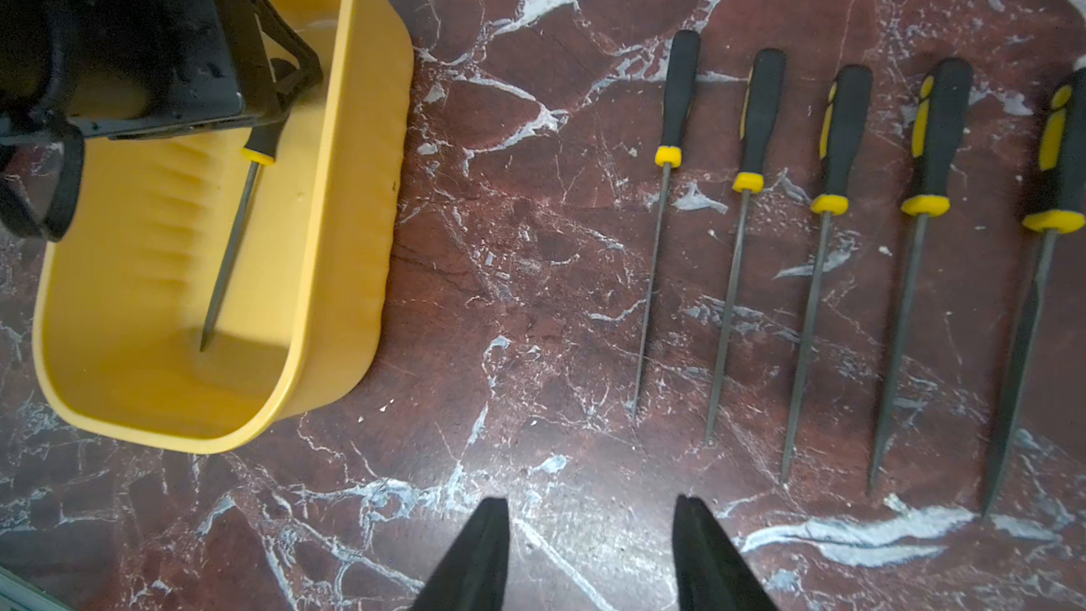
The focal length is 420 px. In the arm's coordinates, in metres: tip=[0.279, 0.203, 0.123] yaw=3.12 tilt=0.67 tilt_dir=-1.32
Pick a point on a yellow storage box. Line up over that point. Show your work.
Yellow storage box: at (131, 382)
Spot straight below the gripper: (639, 434)
Error right in the image ≈ -0.270 m
Error up in the image ≈ 0.019 m
Image right, in the arm's axes = (cos(yaw), sin(yaw)) = (cos(3.12), sin(3.12)) = (-1.000, 0.022)
Image up, in the arm's axes = (-sin(yaw), cos(yaw)) = (-0.022, -1.000)
Move = error right * image right + error up * image up = -0.270 * (-1.000, 0.022) + 0.019 * (-0.022, -1.000) = (0.270, -0.025) m
Target = tip + move = (0.279, 0.203) + (0.270, -0.025) = (0.549, 0.178) m
Length of the move = sqrt(0.270^2 + (-0.025)^2) = 0.271 m
Lined up before moving (within 0.02 m)? 0.271 >= 0.02, so no
